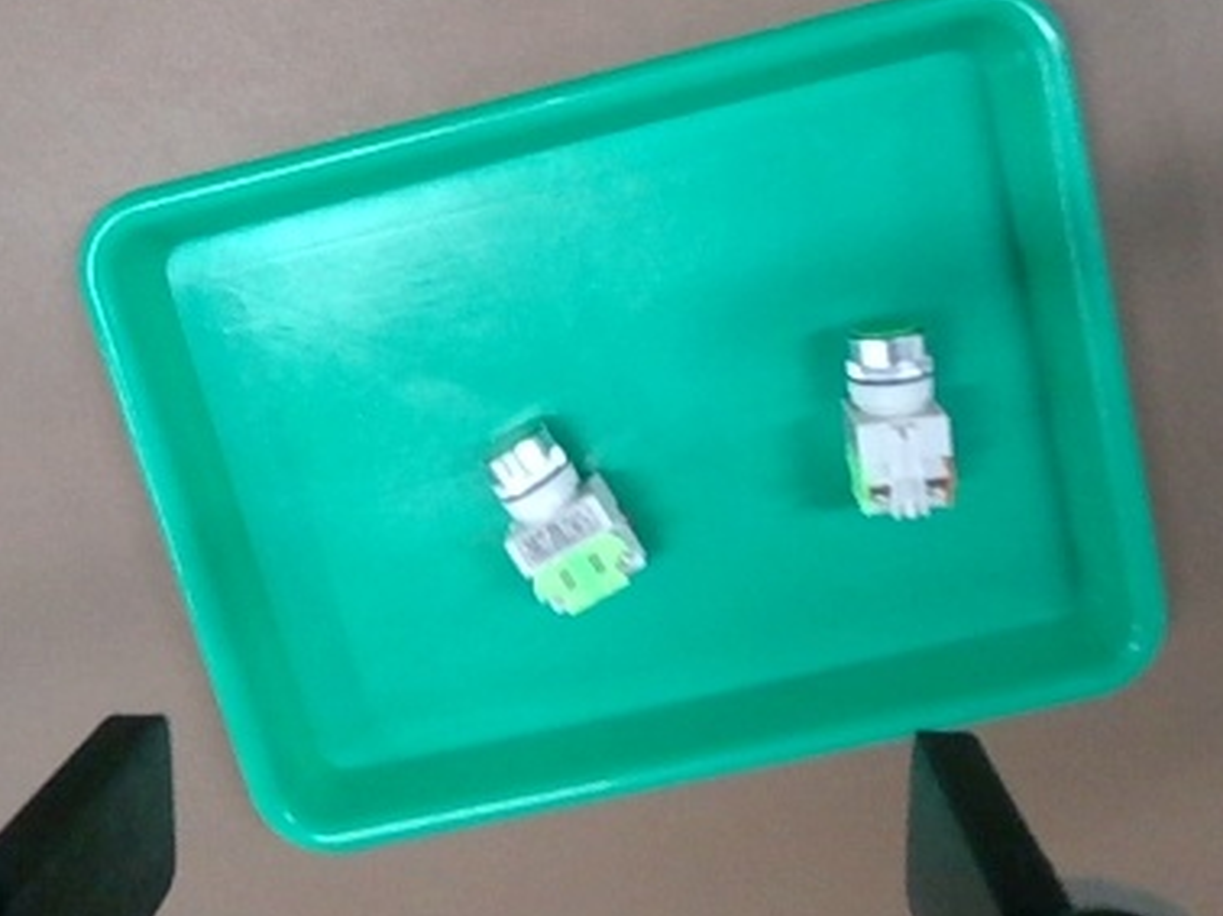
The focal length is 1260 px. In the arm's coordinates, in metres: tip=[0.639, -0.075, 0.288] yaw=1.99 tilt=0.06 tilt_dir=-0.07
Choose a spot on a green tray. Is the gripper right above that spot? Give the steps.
Green tray: pixel (635, 257)
Where the gripper would land: (615, 390)
Gap right in the image ≈ 0.008 m
Gap up in the image ≈ 0.048 m
Image right, in the arm's axes = (cos(yaw), sin(yaw)) = (cos(1.99), sin(1.99)) = (-0.407, 0.913)
Image up, in the arm's axes = (-sin(yaw), cos(yaw)) = (-0.913, -0.407)
Move = gap right * image right + gap up * image up = 0.008 * (-0.407, 0.913) + 0.048 * (-0.913, -0.407) = (-0.047, -0.012) m
New position = tip + move = (0.639, -0.075) + (-0.047, -0.012) = (0.592, -0.087) m
Length of the move = sqrt((-0.047)^2 + (-0.012)^2) = 0.049 m
Lined up (within 0.02 m)? 0.049 >= 0.02, so no
